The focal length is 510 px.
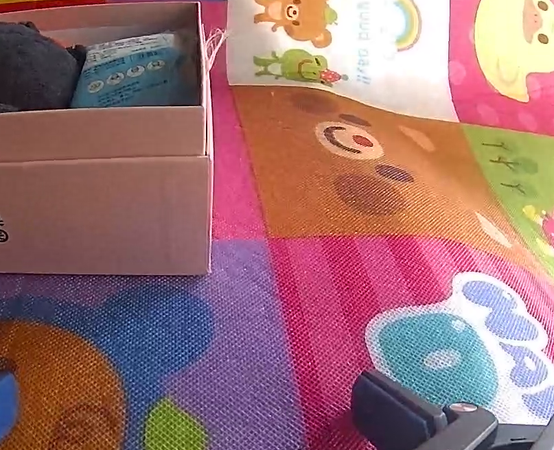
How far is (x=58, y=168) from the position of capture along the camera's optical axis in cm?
16.2

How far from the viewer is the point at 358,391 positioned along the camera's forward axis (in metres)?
0.143

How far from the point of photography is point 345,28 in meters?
0.416

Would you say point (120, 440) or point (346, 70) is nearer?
point (120, 440)

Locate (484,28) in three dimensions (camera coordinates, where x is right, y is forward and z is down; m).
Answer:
(0.202, 0.435, -0.185)

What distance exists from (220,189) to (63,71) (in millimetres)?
100

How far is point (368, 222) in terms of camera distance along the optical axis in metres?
0.237

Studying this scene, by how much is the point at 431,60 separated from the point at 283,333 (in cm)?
34.5

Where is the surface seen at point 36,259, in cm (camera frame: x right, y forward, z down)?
(-9.2, 18.1, 1.3)

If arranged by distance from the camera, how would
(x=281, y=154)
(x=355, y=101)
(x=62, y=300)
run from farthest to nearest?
(x=355, y=101) → (x=281, y=154) → (x=62, y=300)

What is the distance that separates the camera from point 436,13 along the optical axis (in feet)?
1.393

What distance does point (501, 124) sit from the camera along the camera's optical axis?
42.9 cm

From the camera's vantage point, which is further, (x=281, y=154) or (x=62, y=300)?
(x=281, y=154)

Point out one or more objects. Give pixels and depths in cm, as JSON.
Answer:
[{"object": "blue snack packet", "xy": [136, 70], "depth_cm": 24.0}, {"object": "black plush toy", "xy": [5, 70], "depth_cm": 21.2}, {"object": "pink cardboard box", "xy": [12, 210], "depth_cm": 16.7}, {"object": "play mat", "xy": [383, 176], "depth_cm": 27.6}]

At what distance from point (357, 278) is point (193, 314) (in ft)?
0.223

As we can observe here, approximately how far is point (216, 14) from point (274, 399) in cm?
33.6

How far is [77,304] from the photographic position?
0.582ft

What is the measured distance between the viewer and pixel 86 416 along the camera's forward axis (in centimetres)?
14.0
